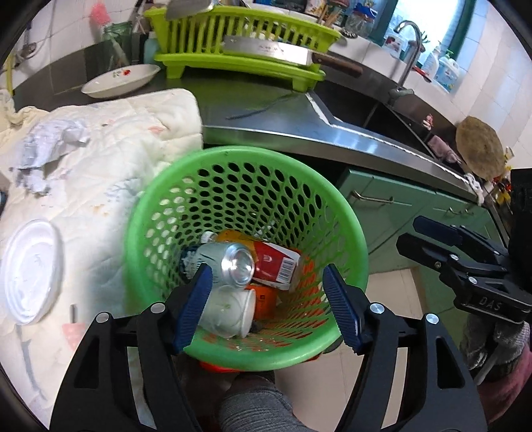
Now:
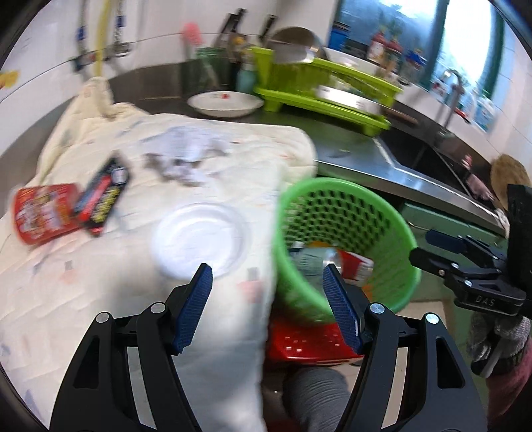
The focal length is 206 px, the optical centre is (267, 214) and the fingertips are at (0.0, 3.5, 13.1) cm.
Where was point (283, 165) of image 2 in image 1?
[152, 141]
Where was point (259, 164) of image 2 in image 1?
[113, 147]
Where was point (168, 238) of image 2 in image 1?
[14, 269]
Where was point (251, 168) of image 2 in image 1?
[101, 156]
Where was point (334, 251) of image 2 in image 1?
[238, 248]
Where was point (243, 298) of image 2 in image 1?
[68, 345]
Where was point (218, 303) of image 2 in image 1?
[45, 353]
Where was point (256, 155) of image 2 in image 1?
[116, 135]
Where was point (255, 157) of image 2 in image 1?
[114, 139]
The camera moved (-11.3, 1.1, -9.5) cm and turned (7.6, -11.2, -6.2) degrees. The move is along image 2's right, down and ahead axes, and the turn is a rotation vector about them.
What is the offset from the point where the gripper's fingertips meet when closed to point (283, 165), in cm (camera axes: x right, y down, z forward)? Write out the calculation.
Match in image 1: (152, 141)
Lens distortion: too large to triangulate
Depth ~ 32.7 cm
Right of the camera ~ 2.6 cm
Down from the camera ~ -8.1 cm
Offset = (right, down, depth) - fingertips = (2.6, -8.1, 32.7) - (0.0, 3.5, 13.1) = (2.6, -11.6, 19.6) cm
Between the fingers? no
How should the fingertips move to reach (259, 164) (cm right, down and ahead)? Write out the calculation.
Match in image 1: (113, 147)
Lens distortion: too large to triangulate
Depth ~ 30.5 cm
Right of the camera ~ -1.2 cm
Down from the camera ~ -7.7 cm
Offset = (right, down, depth) - fingertips = (-1.2, -7.7, 30.5) - (0.0, 3.5, 13.1) = (-1.2, -11.2, 17.4) cm
Between the fingers? no
